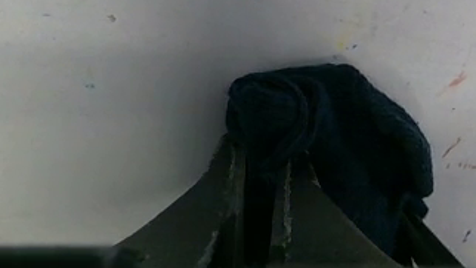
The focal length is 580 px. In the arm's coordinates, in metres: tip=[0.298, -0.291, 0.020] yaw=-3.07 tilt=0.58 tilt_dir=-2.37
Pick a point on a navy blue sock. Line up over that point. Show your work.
Navy blue sock: at (343, 142)
Spot straight below the gripper: (254, 129)
Gap right in the image ~ 0.020 m
Gap up in the image ~ -0.001 m
Image right, in the arm's axes = (cos(yaw), sin(yaw)) = (cos(-3.07), sin(-3.07)) = (-0.997, -0.072)
Image up, in the arm's axes = (-sin(yaw), cos(yaw)) = (0.072, -0.997)
Move = gap right * image right + gap up * image up = 0.020 * (-0.997, -0.072) + (-0.001) * (0.072, -0.997) = (-0.020, 0.000) m
Goal = tip + move = (0.298, -0.291) + (-0.020, 0.000) = (0.278, -0.291) m
Length of the move = sqrt((-0.020)**2 + 0.000**2) = 0.02000 m
Lined up to begin with (within 0.02 m)? 0.02000 >= 0.02, so no
